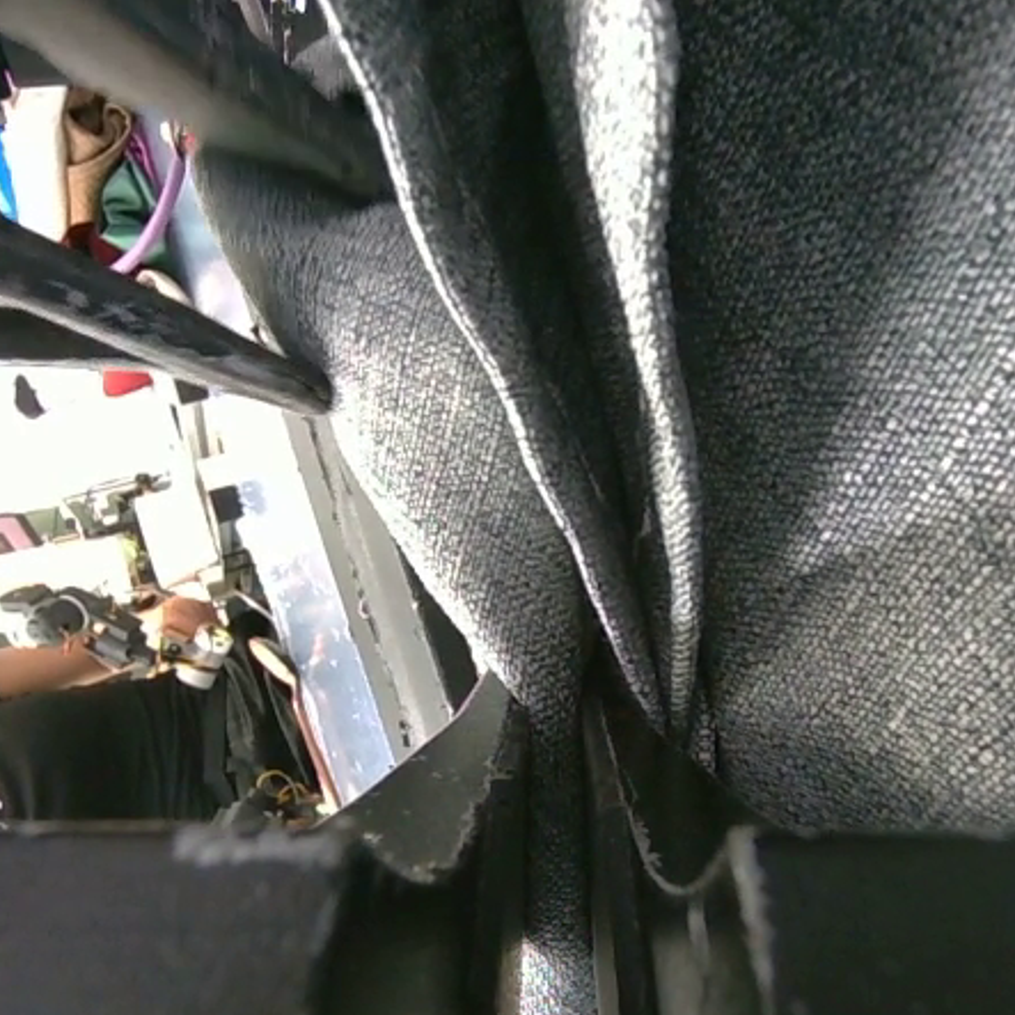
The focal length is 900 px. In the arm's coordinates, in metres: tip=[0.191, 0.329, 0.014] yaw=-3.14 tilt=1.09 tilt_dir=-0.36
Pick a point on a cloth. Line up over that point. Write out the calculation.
Cloth: pixel (803, 356)
Going straight down, the gripper lands at: (588, 661)
Gap right in the image ≈ 0.040 m
Gap up in the image ≈ 0.064 m
Image right, in the arm's axes = (cos(yaw), sin(yaw)) = (cos(-3.14), sin(-3.14)) = (-1.000, -0.002)
Image up, in the arm's axes = (-sin(yaw), cos(yaw)) = (0.002, -1.000)
Move = gap right · image right + gap up · image up = 0.040 · (-1.000, -0.002) + 0.064 · (0.002, -1.000) = (-0.040, -0.064) m
Goal = tip + move = (0.191, 0.329) + (-0.040, -0.064) = (0.151, 0.265) m
Length of the move = √((-0.040)² + (-0.064)²) = 0.075 m
Lined up already (within 0.02 m)? 0.075 ≥ 0.02, so no
